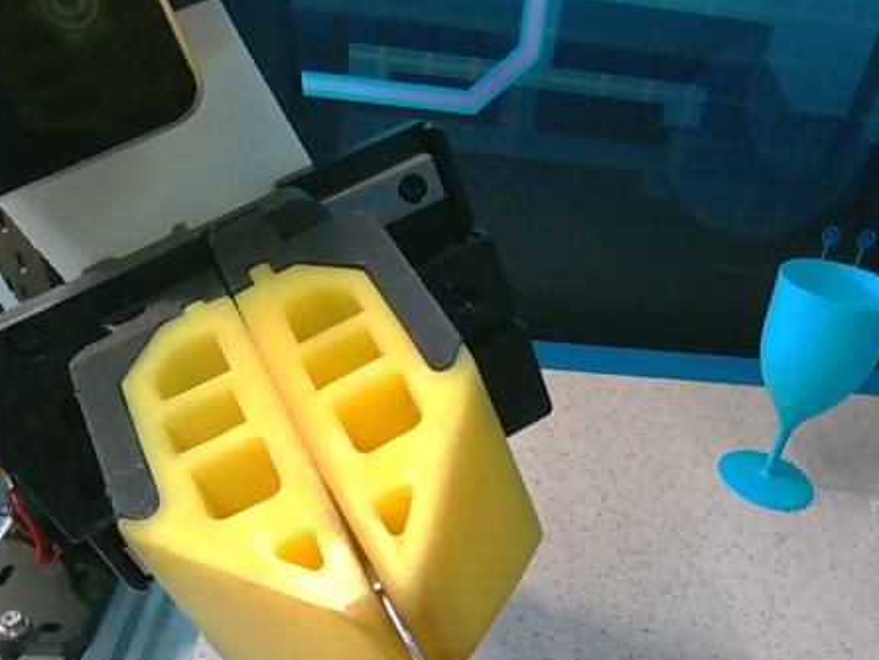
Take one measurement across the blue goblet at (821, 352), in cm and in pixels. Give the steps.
Actual size ≈ 18.2 cm
Opposite edges: (770, 506), (850, 267)
Apparent size = sqrt((850 - 770)^2 + (506 - 267)^2) = 252 px
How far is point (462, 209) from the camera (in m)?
0.159
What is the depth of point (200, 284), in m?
0.131
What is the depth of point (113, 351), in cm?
11.4
